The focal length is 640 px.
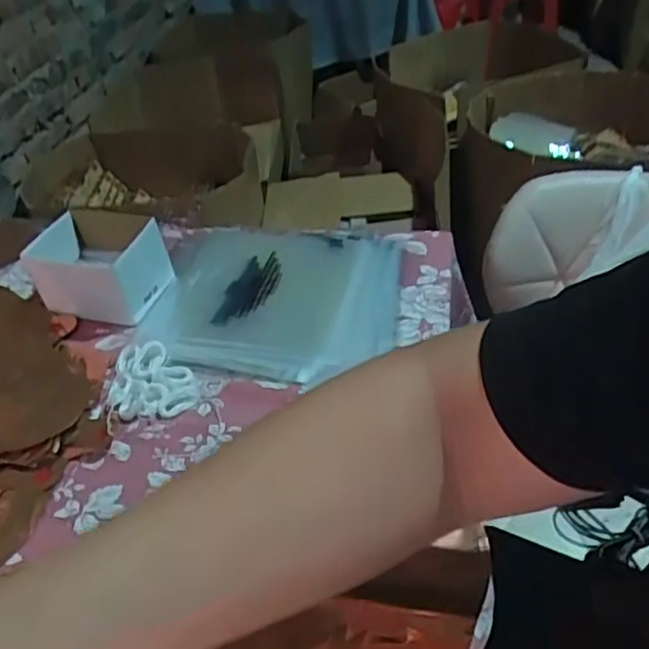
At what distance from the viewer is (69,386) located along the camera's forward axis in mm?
635

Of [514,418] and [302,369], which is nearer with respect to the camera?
[514,418]

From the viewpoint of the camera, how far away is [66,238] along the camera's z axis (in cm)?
72.6

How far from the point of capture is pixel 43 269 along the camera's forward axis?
0.664 m

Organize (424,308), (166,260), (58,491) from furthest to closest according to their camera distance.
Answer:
(166,260) → (424,308) → (58,491)

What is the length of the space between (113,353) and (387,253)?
1.037 feet

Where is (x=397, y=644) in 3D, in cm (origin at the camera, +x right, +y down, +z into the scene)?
(4.6, 20.4, 40.8)

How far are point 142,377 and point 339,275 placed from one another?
0.231 metres

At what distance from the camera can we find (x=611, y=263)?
36.89 inches

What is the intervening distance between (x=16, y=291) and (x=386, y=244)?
1.447ft

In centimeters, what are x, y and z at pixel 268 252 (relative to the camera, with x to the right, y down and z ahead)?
(-6.4, -8.2, 73.4)

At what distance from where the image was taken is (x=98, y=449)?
21.50 inches

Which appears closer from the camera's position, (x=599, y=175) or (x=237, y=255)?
(x=237, y=255)

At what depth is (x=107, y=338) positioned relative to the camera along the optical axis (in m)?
0.665

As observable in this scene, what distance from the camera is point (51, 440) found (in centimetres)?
56.5

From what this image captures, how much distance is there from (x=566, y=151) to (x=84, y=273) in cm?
123.4

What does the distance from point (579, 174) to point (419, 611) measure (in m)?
0.711

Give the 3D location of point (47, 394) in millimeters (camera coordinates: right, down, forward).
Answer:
(-270, 69, 627)

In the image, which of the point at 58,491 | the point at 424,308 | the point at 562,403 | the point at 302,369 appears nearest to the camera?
the point at 562,403

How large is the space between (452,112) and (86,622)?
1.563m

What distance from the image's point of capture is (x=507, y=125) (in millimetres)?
1506

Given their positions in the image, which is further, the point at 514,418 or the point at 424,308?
the point at 424,308

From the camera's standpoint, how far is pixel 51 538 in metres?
0.493
